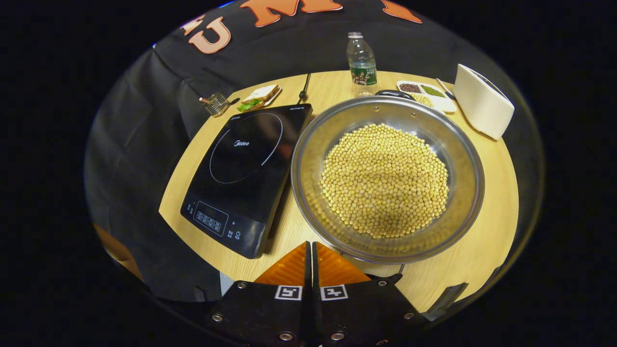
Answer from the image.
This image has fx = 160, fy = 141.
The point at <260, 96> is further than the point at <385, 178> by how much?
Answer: The depth of the point at <260, 96> minus the depth of the point at <385, 178> comes out to 19.4 cm.
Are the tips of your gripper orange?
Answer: Yes, your gripper has two orange tips.
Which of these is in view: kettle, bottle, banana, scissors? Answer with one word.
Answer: Bottle
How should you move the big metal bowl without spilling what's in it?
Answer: Grip it firmly by the rim and keep it level while moving slowly, since it is loose-filled and may be heavy.
